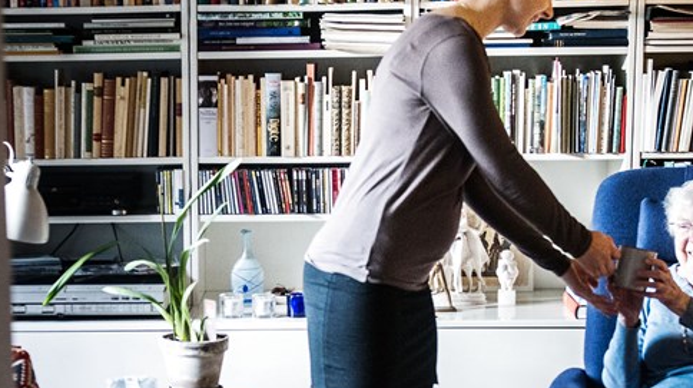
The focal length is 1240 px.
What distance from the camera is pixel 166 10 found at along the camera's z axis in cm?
359

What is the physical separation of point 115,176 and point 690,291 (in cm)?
170

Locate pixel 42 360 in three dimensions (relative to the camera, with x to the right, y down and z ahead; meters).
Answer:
(-0.86, 0.47, 3.46)

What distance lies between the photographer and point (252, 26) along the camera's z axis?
3.61 meters

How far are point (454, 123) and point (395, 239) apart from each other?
0.26 metres

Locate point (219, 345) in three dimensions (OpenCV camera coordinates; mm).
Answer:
(-314, 375, 3037)

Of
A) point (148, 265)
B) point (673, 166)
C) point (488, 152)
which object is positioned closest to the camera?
point (488, 152)

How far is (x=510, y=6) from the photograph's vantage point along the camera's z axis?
2.53 m

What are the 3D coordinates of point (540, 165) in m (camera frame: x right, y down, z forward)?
(0.62, -0.09, 4.00)

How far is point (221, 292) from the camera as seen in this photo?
3.92m

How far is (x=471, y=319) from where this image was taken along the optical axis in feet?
11.4

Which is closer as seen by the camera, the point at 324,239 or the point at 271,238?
the point at 324,239

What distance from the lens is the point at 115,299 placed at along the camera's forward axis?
349 centimetres

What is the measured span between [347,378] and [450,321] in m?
1.05

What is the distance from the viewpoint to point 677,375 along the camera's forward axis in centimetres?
281

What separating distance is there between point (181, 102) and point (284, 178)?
0.38 metres

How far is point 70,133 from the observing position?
366 cm

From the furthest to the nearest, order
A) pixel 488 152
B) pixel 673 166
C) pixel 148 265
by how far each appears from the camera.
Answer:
pixel 148 265
pixel 673 166
pixel 488 152

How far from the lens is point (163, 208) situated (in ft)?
11.9

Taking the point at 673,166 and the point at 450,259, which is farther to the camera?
the point at 450,259

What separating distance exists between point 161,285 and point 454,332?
84 centimetres

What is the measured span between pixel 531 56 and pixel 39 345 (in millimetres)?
1713

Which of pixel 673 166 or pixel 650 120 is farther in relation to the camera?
pixel 650 120
